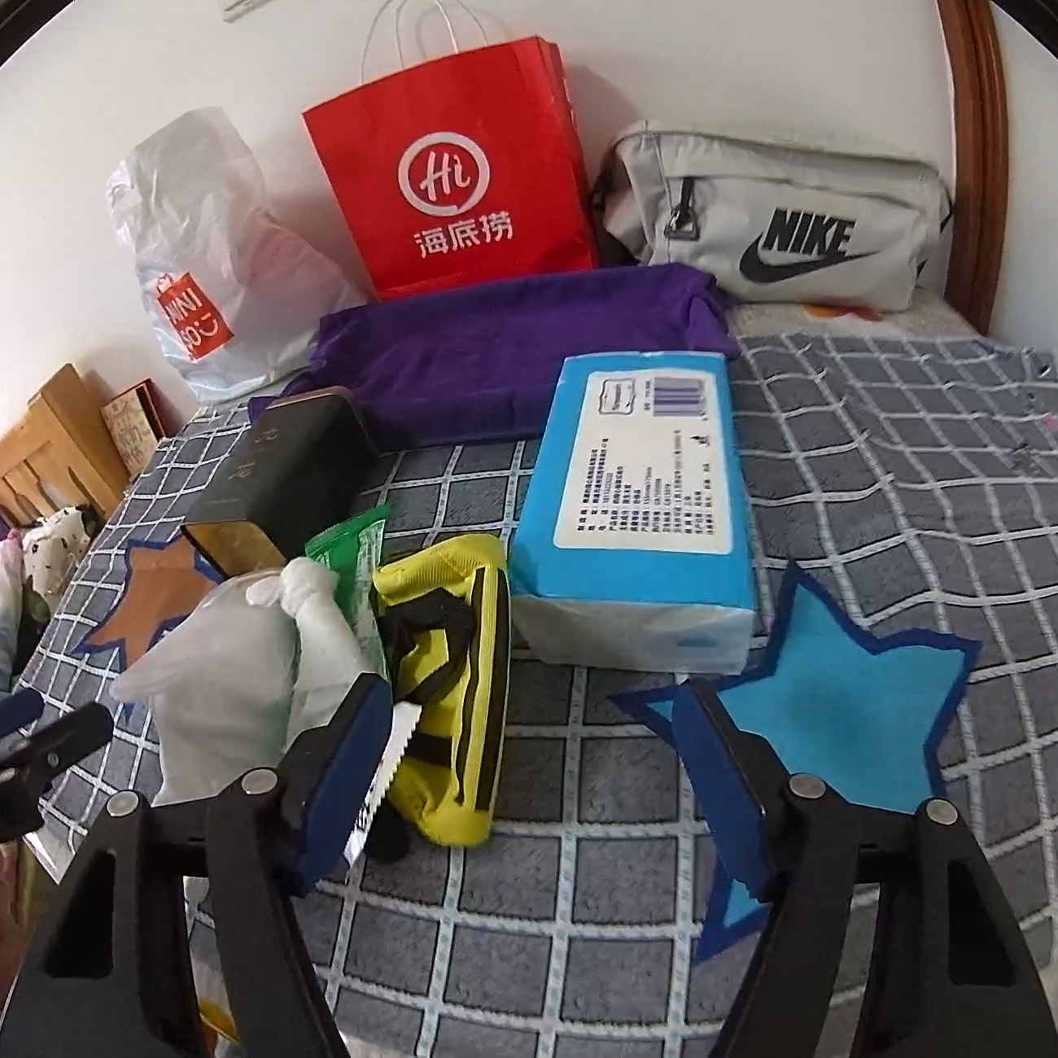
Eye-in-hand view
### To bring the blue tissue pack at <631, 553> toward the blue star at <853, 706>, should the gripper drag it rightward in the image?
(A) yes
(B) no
A

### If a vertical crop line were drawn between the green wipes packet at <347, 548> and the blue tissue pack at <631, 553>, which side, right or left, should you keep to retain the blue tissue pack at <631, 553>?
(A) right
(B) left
A

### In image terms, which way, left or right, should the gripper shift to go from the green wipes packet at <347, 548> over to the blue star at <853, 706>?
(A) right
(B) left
A

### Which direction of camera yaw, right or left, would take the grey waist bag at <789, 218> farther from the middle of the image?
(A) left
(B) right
A

